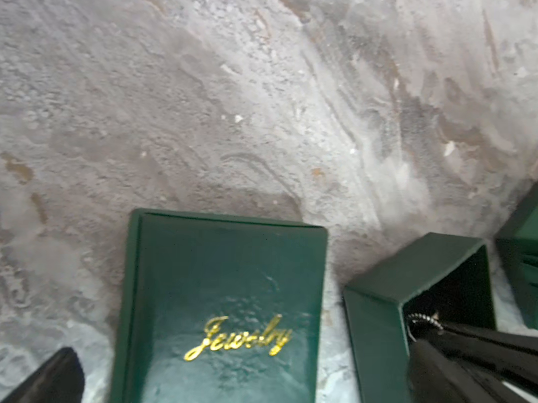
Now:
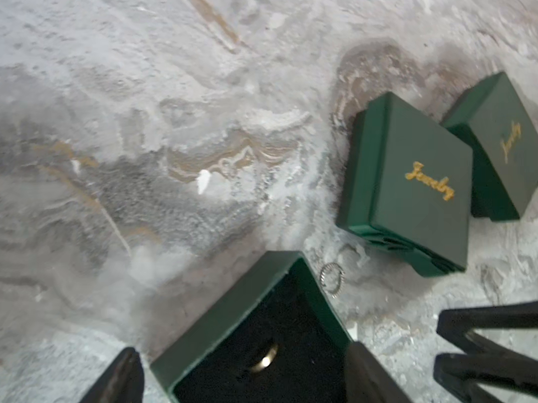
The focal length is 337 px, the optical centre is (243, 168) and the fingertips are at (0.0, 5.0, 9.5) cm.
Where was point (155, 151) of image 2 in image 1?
[434, 107]
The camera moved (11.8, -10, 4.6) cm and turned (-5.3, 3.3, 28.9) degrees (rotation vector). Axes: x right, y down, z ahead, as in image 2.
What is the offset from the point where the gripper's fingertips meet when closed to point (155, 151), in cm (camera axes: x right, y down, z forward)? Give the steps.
Same point in image 1: (434, 107)
Lens distortion: small
With the camera's turn undone = (434, 107) rotated by (5.3, -3.3, -28.9) degrees = (355, -4)
Parallax in x = 355 - 155 = 200 px
Pixels from centre = 355 - 243 = 112 px
Depth = (focal length * move right - pixels from centre * move ahead) / parallax = (337 * 11.8 - 112 * 4.6) / 200 = (3976.6 - 515.2) / 200 = 3461.4 / 200 = 17.3 cm
Right of the camera = (x - centre x) * depth / focal length = (155 - 243) * 17.3 / 337 = -4.5 cm
Down from the camera = (y - centre y) * depth / focal length = (151 - 168) * 17.3 / 337 = -0.9 cm
From the fingertips = (right, down, depth) - fingertips = (-4.5, -0.9, 17.3) - (0.0, 5.0, 9.5) = (-4.5, -5.9, 7.8) cm
Between the fingers? no
